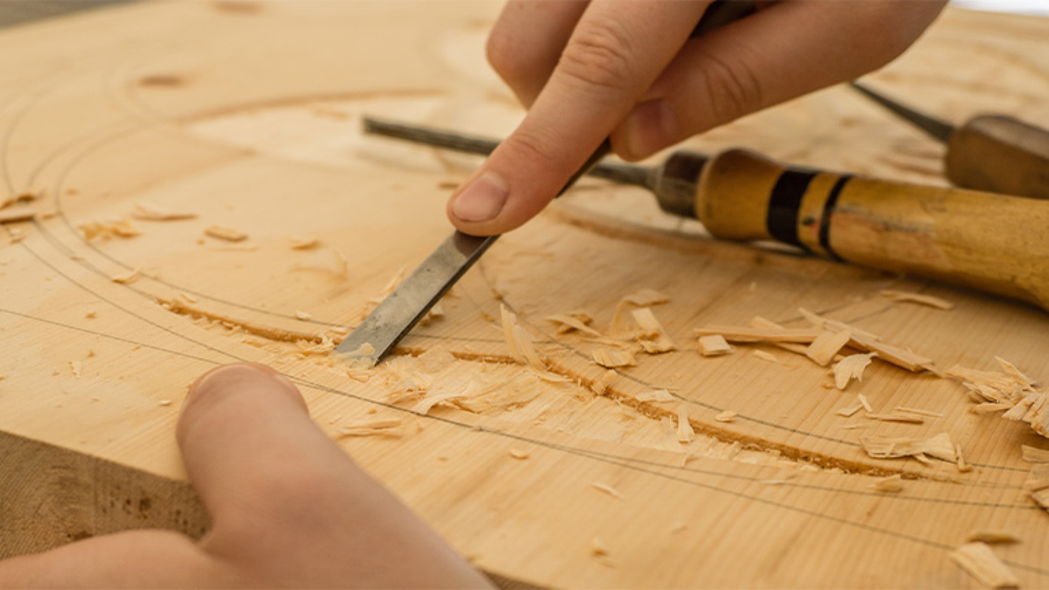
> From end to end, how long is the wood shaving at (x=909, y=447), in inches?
around 0.8 inches
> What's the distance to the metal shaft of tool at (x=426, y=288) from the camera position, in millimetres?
around 336 millimetres
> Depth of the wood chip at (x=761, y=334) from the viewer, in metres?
around 0.338 metres
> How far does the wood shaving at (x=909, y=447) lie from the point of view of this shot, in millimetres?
around 298 millimetres
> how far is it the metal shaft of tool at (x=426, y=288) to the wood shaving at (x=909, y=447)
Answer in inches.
around 4.7 inches
